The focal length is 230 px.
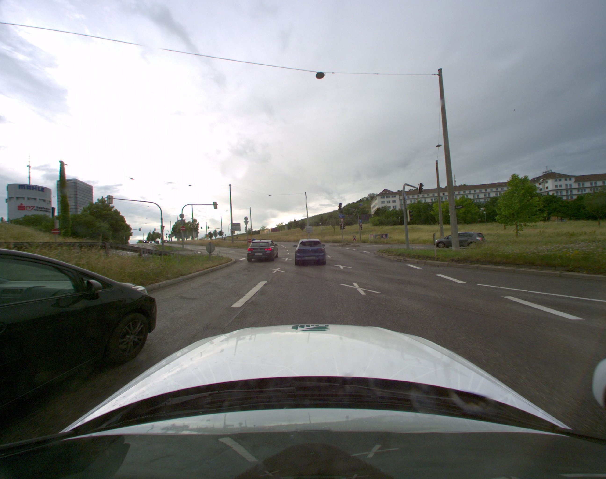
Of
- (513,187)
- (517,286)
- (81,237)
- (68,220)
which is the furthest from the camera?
(81,237)

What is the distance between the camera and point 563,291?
236 inches

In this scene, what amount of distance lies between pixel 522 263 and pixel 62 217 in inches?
1740

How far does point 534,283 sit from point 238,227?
4280 centimetres

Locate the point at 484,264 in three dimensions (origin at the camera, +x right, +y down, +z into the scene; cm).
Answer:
(778, 115, 998)

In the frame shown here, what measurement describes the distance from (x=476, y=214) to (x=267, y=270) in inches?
2991

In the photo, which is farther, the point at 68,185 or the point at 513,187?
the point at 68,185

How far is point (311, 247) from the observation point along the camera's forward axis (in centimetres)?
1200

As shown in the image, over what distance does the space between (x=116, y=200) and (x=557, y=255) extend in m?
35.2

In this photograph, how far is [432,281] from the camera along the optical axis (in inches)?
295

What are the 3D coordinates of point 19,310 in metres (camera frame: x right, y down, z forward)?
(-2.46, 0.61, 1.93)

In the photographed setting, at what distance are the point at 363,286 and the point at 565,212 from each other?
282ft

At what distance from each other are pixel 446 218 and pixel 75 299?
70406 mm

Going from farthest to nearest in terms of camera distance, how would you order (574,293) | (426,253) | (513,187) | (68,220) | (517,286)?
(68,220), (513,187), (426,253), (517,286), (574,293)

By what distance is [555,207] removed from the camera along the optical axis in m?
61.8

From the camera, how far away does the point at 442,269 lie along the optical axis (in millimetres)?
9824

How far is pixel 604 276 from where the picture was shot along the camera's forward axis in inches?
283

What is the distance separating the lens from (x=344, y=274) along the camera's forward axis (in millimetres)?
9305

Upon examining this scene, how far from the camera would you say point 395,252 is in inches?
577

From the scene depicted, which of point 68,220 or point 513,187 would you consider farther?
point 68,220

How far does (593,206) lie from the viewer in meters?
34.5

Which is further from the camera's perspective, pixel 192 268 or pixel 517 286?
pixel 192 268

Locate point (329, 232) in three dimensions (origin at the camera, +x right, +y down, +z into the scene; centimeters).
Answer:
(685, -185, 7124)
